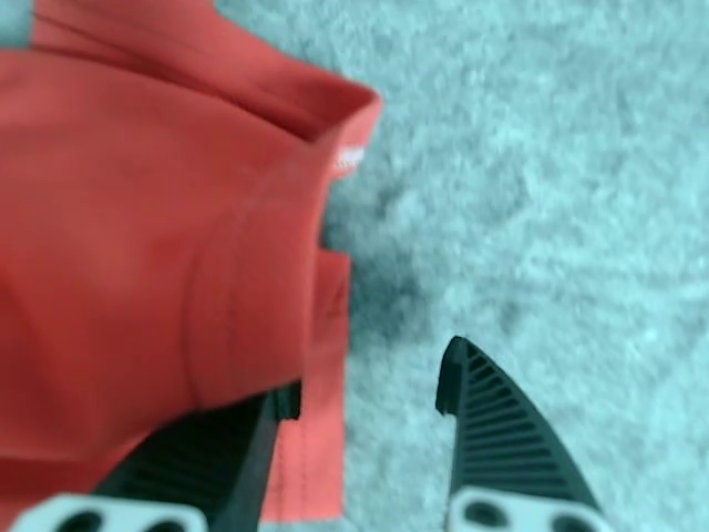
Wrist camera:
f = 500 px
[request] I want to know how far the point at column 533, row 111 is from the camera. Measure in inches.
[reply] roughly 5.6 inches
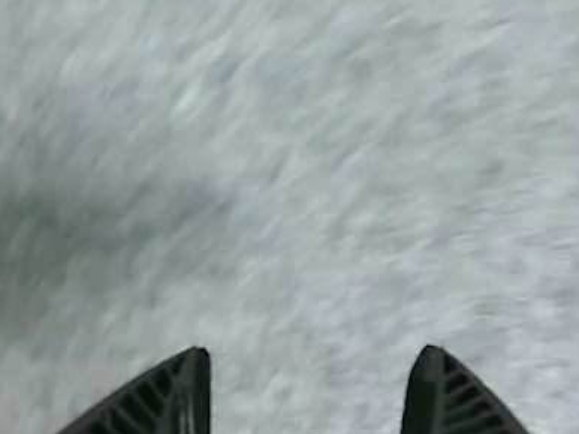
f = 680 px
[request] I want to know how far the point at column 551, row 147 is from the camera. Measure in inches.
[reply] roughly 7.9 inches
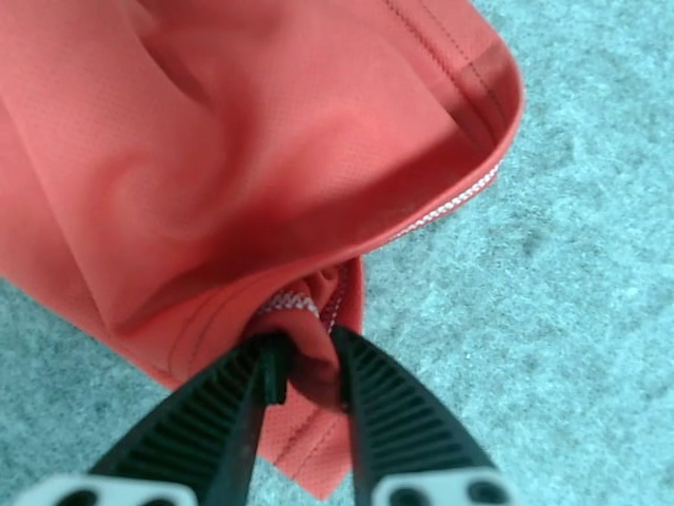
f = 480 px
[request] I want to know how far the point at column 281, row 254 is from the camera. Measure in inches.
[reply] roughly 5.6 inches
